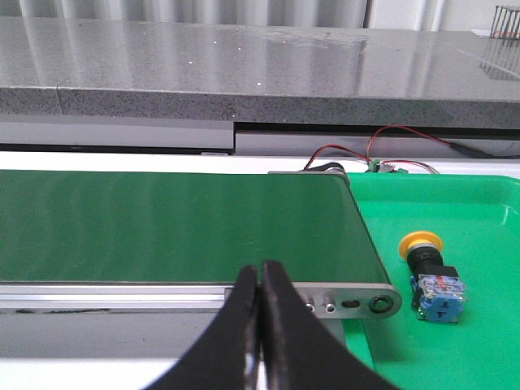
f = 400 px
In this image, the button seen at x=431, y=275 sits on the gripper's right.
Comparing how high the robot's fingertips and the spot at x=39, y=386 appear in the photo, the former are higher.
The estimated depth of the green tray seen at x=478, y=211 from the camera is 467 millimetres.
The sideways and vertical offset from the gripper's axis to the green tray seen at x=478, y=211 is 251 millimetres right and 121 millimetres down.
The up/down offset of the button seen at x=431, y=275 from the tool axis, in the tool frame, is 111 millimetres down.
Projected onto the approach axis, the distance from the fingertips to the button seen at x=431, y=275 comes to 181 millimetres.
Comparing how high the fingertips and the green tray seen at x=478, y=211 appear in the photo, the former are lower.
